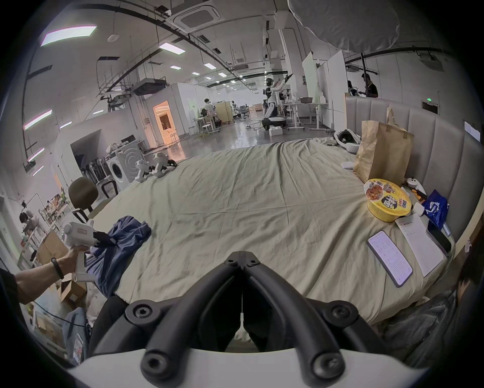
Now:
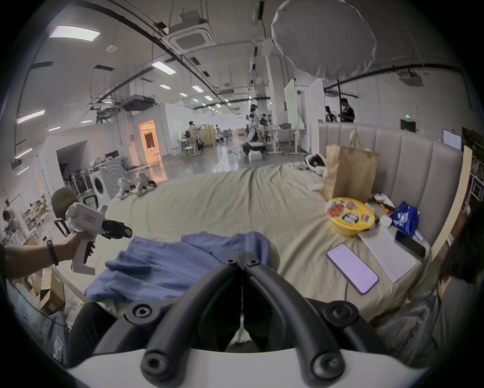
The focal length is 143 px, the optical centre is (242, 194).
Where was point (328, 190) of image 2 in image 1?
[364, 169]
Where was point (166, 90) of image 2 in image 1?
[177, 70]
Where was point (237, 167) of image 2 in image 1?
[256, 143]
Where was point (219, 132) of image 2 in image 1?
[236, 109]
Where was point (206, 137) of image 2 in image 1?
[223, 114]
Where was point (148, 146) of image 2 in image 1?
[164, 127]
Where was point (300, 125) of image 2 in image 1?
[321, 99]
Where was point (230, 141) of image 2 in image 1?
[248, 117]
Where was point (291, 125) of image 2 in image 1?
[312, 100]
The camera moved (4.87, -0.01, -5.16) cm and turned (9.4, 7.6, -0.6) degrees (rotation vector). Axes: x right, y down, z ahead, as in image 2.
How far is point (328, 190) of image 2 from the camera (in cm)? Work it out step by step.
Same point in image 1: (364, 169)
Lens distortion: too large to triangulate
Depth ≈ 53.9 cm
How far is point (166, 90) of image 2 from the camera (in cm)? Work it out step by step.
Same point in image 1: (177, 70)
Lens distortion: too large to triangulate
Depth ≈ 578.4 cm
